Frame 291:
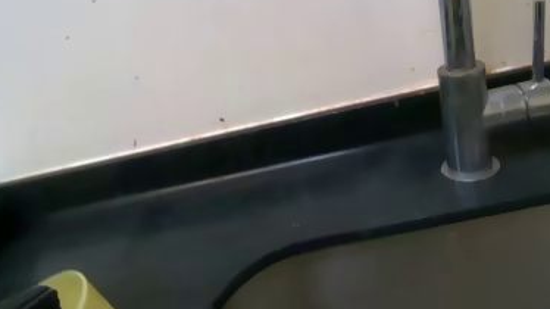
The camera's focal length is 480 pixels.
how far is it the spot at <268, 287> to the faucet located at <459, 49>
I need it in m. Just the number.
0.248
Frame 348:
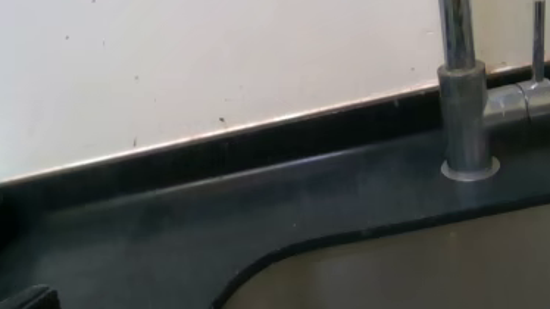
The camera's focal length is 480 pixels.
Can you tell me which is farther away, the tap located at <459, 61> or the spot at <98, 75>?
spot at <98, 75>
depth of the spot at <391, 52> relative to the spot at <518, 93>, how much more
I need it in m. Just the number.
0.085
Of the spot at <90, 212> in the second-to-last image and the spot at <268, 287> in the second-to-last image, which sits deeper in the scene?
spot at <90, 212> in the second-to-last image
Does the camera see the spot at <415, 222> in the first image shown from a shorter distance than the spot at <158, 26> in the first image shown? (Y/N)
Y
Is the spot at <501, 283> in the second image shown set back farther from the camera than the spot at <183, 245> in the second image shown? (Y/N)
N
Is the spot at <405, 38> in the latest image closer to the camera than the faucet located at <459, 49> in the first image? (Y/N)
N
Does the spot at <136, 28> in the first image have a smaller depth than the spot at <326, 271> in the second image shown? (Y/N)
N
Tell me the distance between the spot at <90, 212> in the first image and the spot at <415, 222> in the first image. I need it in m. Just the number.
0.360
